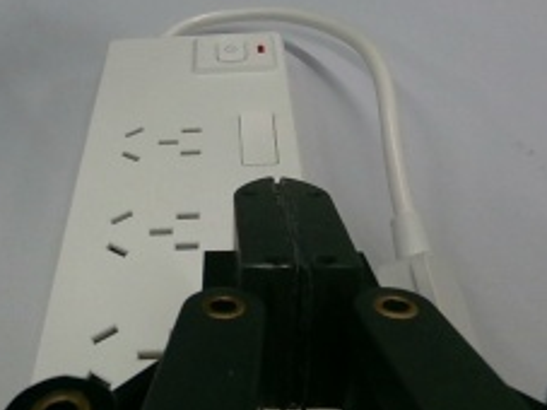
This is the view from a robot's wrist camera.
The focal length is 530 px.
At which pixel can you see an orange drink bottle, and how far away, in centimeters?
I don't see any orange drink bottle in this image.
